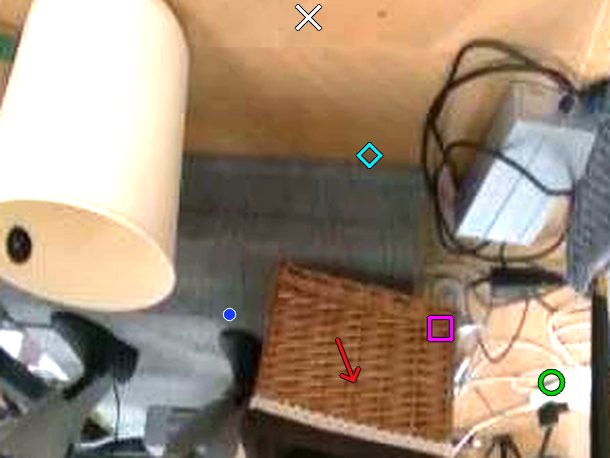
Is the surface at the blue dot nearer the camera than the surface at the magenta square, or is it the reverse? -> The surface at the magenta square
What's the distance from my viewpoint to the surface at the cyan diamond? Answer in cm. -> 104.5 cm
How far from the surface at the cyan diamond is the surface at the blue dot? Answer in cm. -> 37.4 cm
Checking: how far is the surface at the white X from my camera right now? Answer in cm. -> 84.0 cm
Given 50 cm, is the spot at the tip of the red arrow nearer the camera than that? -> No
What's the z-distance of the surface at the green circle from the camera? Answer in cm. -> 170.8 cm
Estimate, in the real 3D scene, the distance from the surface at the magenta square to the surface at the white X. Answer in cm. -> 42.3 cm
